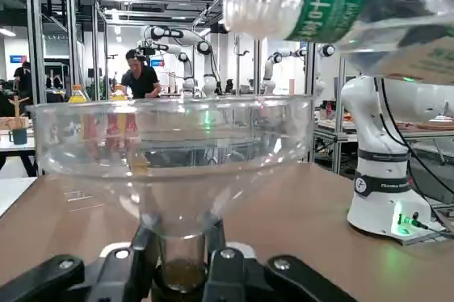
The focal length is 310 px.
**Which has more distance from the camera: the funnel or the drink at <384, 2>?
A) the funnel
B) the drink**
B)

